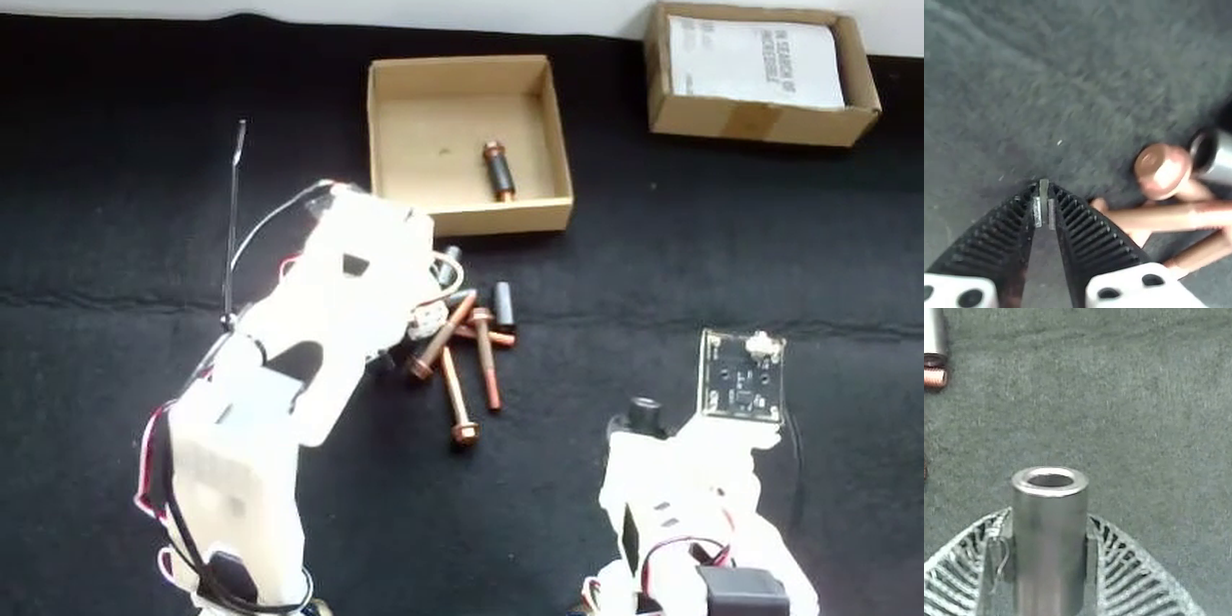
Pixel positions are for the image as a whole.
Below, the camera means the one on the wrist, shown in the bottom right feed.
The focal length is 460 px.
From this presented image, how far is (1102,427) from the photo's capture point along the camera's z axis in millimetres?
240

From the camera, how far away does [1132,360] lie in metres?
0.249

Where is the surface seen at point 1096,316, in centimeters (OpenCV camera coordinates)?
(1.0, -8.0, 25.7)

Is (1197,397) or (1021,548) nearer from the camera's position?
(1021,548)

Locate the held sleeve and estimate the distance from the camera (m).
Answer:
(1049,571), 0.115 m

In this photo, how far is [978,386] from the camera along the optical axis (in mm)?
250

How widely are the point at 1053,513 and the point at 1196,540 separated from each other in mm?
131

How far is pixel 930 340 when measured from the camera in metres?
0.244

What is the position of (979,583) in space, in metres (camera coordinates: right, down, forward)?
(-0.021, 0.026, 0.098)

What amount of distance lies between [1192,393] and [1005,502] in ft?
0.362

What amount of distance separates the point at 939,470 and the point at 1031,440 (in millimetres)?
50

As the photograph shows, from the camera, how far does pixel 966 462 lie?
0.239 metres

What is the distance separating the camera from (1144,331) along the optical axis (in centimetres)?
25.3

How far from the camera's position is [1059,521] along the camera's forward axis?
111 mm

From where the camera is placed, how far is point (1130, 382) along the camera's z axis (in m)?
0.246

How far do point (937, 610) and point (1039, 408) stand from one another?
0.542 feet

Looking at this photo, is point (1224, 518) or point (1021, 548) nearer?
point (1021, 548)
